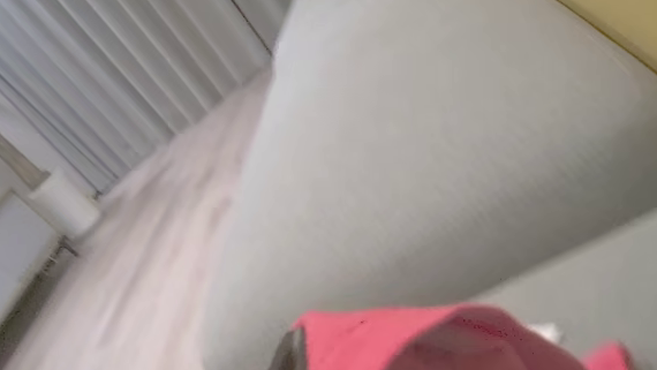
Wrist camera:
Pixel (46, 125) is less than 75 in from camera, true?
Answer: No
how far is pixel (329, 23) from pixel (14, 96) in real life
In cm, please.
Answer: About 323.2 cm, straight-line.
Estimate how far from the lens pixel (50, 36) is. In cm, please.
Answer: The camera is 372.1 cm from pixel (50, 36).
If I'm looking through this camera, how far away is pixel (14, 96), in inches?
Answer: About 153.0 in.
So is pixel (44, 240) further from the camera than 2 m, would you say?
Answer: Yes
